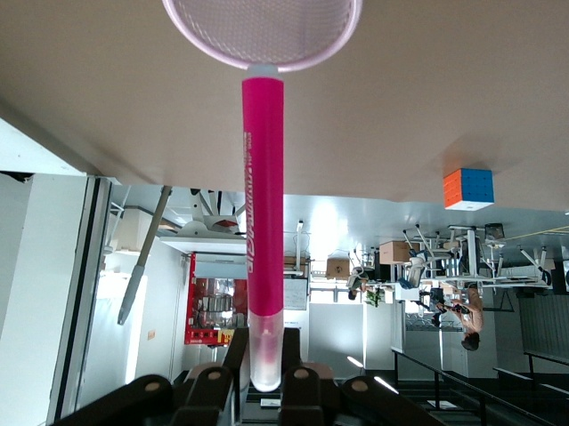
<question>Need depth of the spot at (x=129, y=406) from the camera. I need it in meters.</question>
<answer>0.098 meters.</answer>
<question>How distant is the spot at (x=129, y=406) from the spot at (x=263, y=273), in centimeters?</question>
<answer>5.9 centimeters.</answer>
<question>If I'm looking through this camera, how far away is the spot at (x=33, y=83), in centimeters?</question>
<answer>38.8 centimeters.</answer>
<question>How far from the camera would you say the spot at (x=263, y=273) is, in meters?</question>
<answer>0.131 meters.</answer>
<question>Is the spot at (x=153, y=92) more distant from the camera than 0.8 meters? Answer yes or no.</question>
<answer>No.</answer>
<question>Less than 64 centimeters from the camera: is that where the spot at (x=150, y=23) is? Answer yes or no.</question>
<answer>Yes.</answer>
